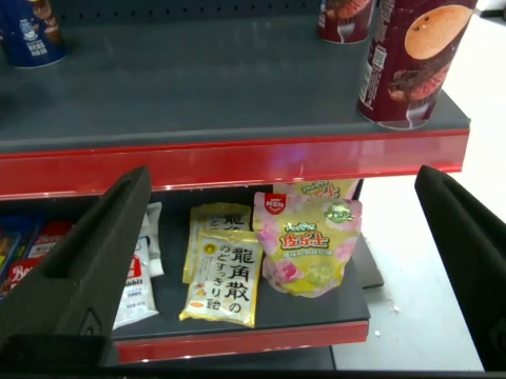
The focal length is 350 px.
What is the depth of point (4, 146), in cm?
29.6
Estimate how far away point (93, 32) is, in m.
0.488
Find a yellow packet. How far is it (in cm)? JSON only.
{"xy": [221, 216], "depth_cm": 76.7}
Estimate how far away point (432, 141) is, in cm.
32.1
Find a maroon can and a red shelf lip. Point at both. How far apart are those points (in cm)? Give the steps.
Maroon can: pixel (421, 26), depth ≈ 25.2 cm
Red shelf lip: pixel (67, 173), depth ≈ 30.0 cm
Gap in the image plane ≈ 30.2 cm
Depth gap = 30.0 − 25.2 = 4.8 cm
Total distance = √(gap in the image plane² + depth gap²) = √(30.2² + 4.8²) = 30.6 cm
